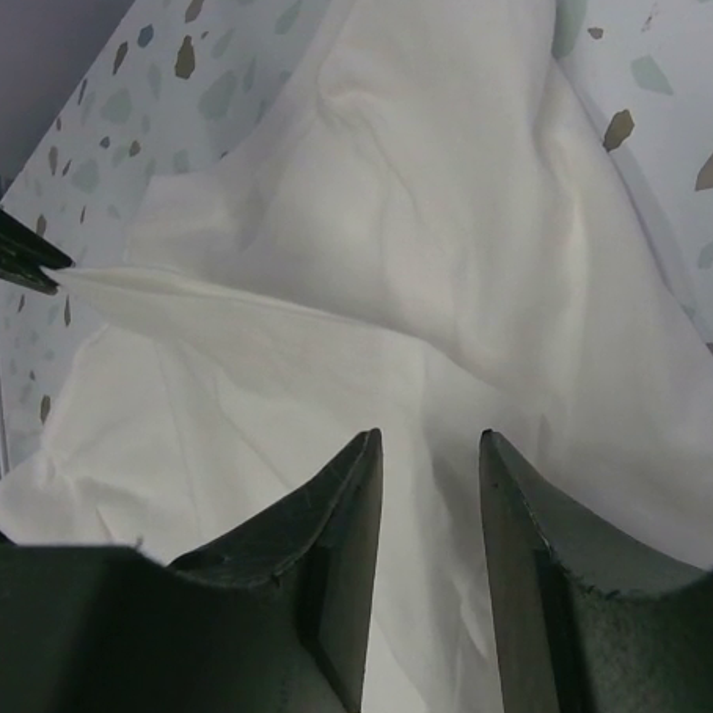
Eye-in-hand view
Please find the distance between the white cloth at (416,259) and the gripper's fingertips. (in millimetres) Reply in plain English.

I estimate 66 millimetres.

